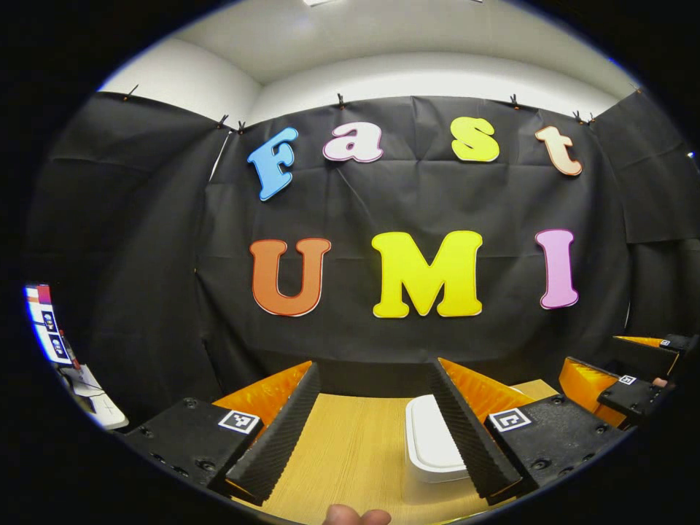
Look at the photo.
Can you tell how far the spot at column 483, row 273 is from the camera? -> I'd estimate 611 millimeters.
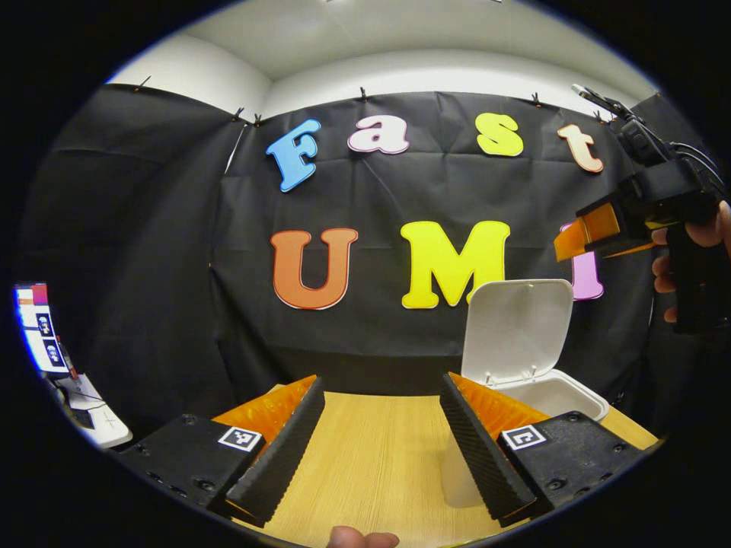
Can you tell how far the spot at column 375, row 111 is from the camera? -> I'd estimate 778 millimeters.
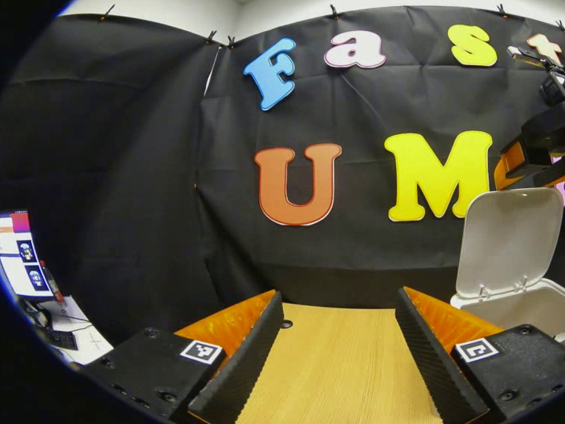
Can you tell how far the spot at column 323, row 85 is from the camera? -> I'd estimate 711 millimeters.
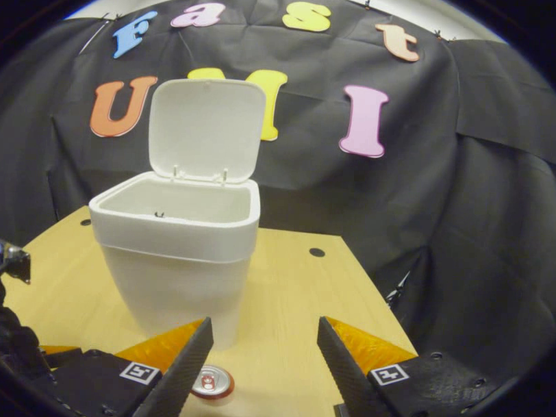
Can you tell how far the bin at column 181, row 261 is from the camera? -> I'd estimate 200 millimeters.
